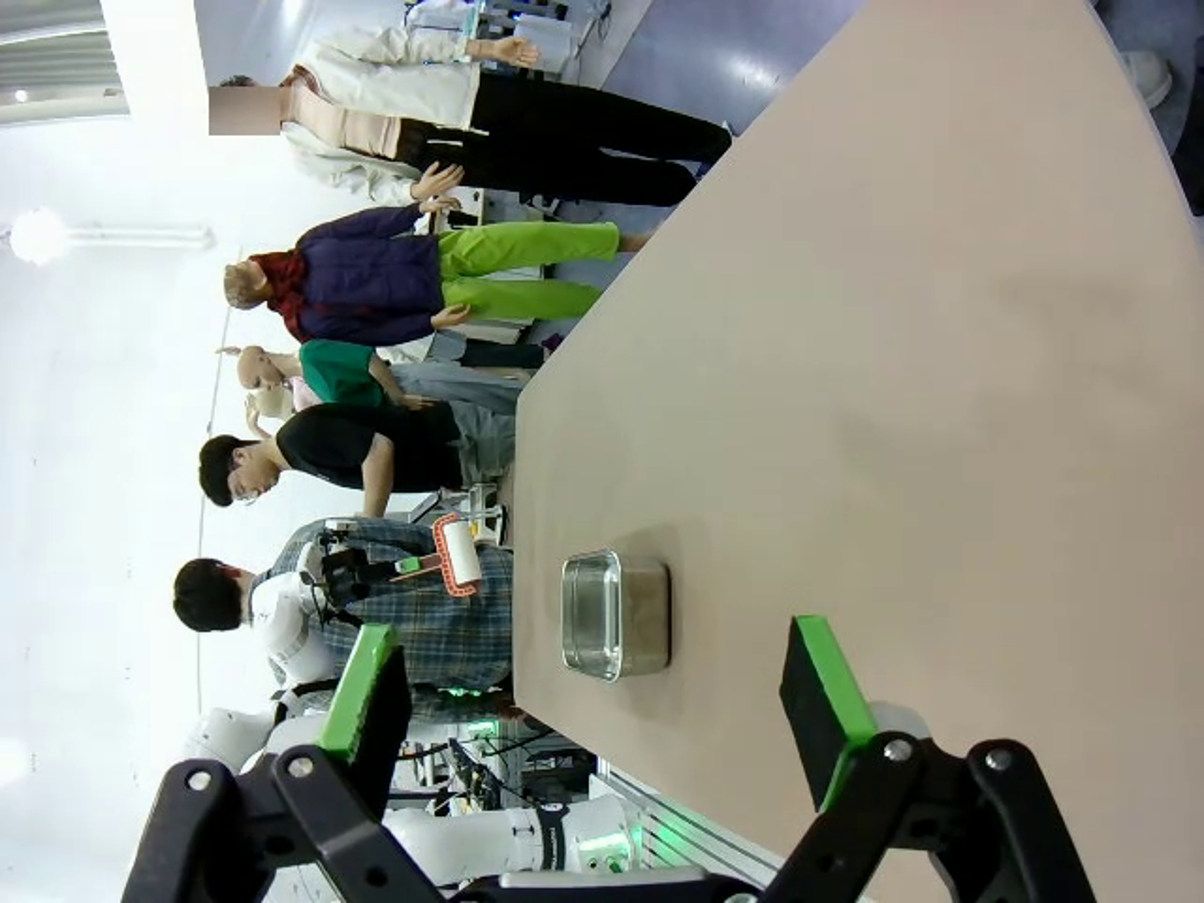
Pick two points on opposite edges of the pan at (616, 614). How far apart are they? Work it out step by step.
Physical size ≈ 12.0 cm
Opposite edges: (616, 552), (616, 681)
Size in pixels = 681 − 552 = 129 px
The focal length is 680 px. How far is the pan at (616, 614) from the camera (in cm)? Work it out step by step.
Distance from the camera = focal length × physical size / size in pixels = 680 × 12.0 / 129 = 63.3 cm
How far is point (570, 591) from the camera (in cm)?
77.6
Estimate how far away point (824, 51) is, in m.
0.442
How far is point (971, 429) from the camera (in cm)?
32.2
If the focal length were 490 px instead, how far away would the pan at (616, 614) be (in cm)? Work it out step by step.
Distance from the camera = focal length × physical size / size in pixels = 490 × 12.0 / 129 = 45.6 cm
